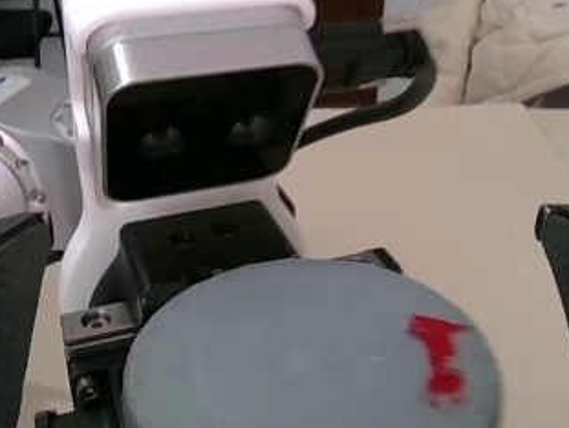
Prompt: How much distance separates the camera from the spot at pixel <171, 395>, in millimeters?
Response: 82 millimeters

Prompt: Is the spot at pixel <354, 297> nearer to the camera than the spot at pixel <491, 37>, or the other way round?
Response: the spot at pixel <354, 297>

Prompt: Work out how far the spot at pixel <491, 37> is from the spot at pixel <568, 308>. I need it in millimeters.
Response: 1050 millimeters

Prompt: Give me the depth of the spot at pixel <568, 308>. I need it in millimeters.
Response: 98 millimeters

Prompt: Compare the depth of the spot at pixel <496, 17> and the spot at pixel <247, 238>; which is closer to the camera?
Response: the spot at pixel <247, 238>

